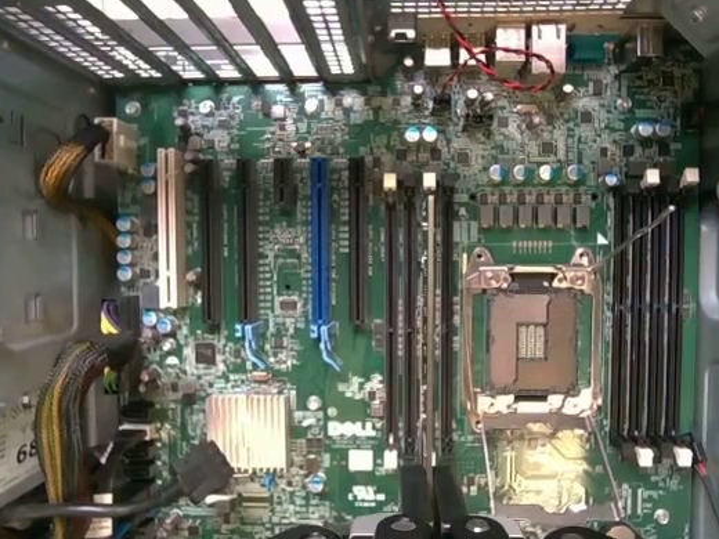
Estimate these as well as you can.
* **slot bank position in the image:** column 418, row 317
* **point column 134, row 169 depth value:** 311 millimetres
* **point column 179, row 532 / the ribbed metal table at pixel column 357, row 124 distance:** ribbed metal table not found
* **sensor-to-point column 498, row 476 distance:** 300 millimetres
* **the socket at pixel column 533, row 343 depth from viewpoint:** 296 millimetres
